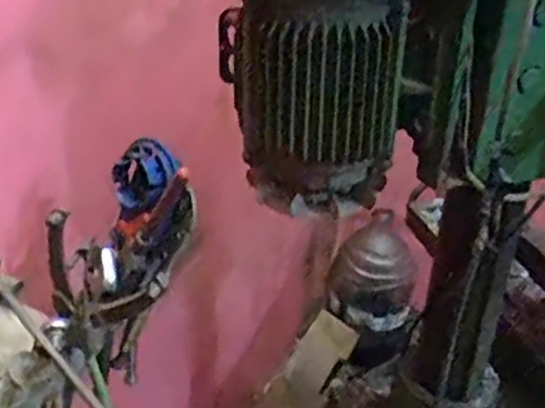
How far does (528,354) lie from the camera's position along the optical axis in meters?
1.138

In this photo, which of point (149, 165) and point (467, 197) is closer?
point (149, 165)

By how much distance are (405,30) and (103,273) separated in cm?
37.4

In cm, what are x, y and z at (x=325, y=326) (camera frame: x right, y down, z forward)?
(11.3, 26.2, 156.7)

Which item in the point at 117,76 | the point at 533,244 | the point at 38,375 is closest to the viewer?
the point at 38,375

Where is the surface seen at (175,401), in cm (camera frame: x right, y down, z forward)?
(-18.9, 38.5, 143.6)

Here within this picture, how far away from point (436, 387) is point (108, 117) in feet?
1.955

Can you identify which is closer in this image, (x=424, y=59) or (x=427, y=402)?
(x=424, y=59)

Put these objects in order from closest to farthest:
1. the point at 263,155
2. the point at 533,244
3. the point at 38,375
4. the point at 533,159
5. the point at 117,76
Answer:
the point at 38,375
the point at 263,155
the point at 117,76
the point at 533,159
the point at 533,244

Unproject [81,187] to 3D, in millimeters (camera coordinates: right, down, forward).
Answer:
(-235, -21, 895)

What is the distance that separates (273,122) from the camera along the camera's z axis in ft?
2.336

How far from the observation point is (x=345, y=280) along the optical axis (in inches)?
78.68

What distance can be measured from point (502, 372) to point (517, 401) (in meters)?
0.048

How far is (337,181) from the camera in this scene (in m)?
0.727

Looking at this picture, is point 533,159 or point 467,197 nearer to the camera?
point 467,197

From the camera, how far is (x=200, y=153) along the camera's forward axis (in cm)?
145.4

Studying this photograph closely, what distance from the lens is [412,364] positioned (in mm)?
1090

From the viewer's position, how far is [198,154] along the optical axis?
4.753 ft

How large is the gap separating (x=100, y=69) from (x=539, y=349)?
776 mm

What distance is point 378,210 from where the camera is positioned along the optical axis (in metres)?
1.836

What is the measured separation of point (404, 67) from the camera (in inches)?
28.27

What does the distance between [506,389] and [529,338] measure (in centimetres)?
8.7

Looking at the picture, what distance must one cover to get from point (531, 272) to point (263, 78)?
2.262 ft
